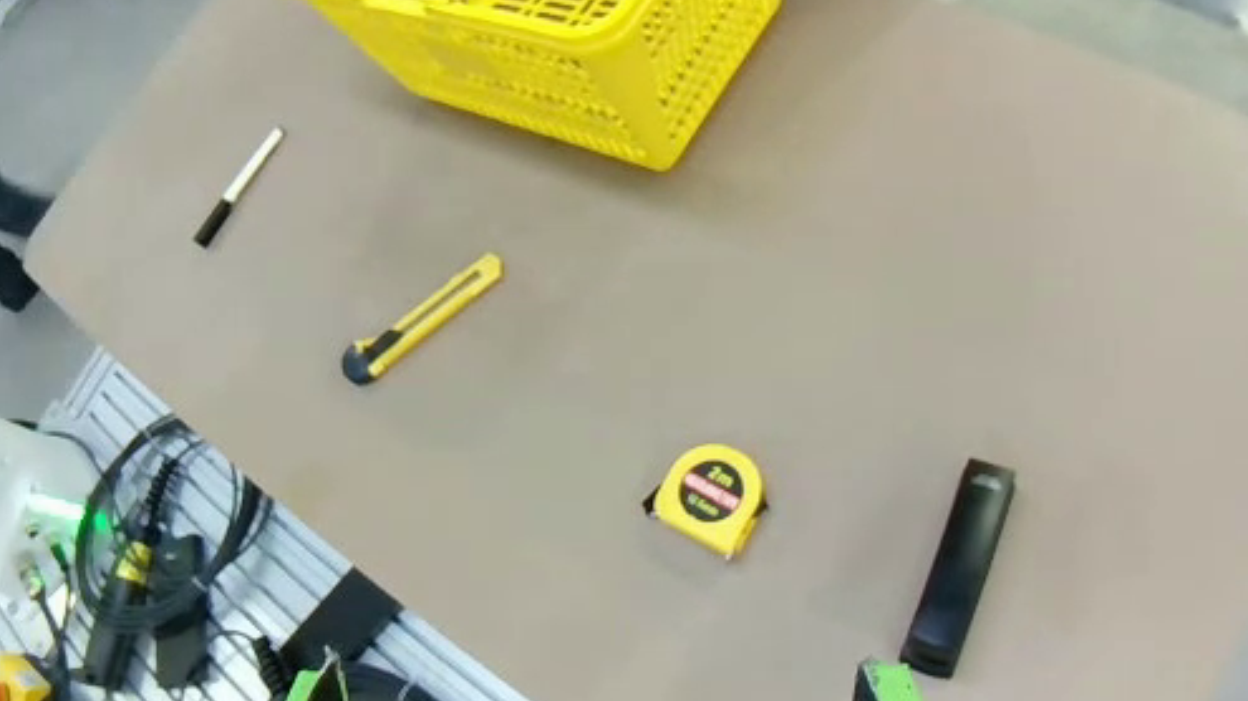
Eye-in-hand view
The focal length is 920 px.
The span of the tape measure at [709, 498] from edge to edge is 6.0 cm.
